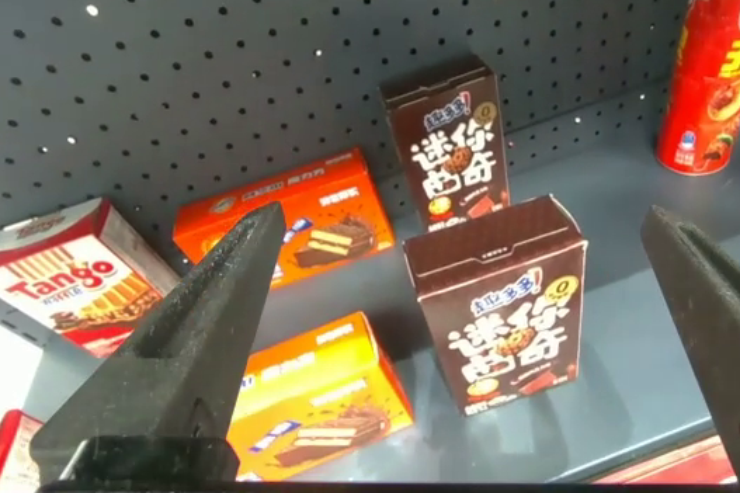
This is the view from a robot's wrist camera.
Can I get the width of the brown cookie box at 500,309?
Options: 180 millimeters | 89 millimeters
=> 89 millimeters
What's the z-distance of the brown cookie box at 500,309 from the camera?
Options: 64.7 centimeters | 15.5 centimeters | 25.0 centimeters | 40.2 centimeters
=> 25.0 centimeters
